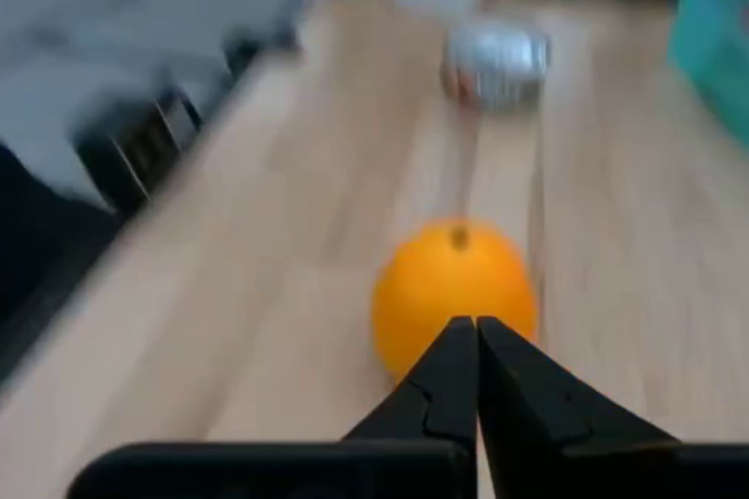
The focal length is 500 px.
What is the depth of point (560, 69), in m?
0.44
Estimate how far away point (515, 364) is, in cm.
7.9
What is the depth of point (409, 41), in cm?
45.5
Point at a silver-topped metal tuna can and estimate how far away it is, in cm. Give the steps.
Location: (494, 59)
Edges: (443, 60), (546, 69)
Size in the image = sqrt((546 - 443)^2 + (69 - 60)^2) = 103 px
Actual size ≈ 7.7 cm
Distance from the camera = focal length * actual size / size in the image = 500 * 7.7 / 103 = 37.4 cm
